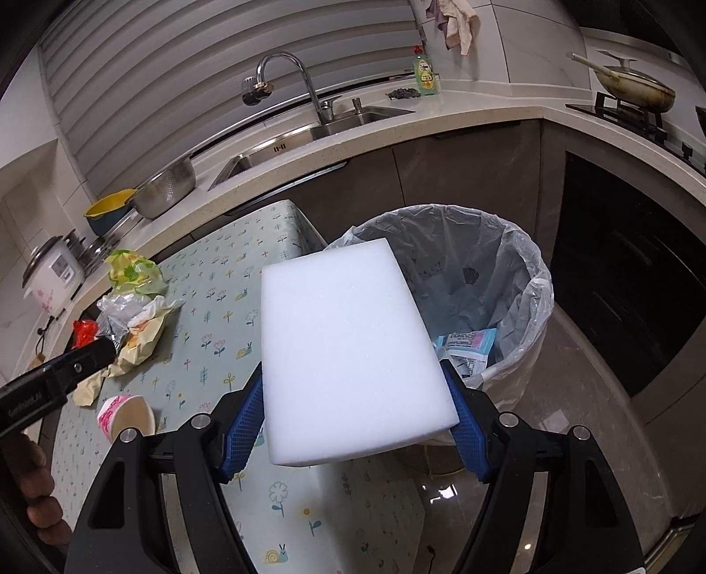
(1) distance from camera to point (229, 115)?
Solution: 0.84 meters
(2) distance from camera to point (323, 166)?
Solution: 0.53 meters
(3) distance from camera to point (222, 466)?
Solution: 0.06 meters
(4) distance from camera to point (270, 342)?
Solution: 0.11 meters
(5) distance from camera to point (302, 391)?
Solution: 0.09 meters
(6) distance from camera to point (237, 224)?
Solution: 0.52 meters
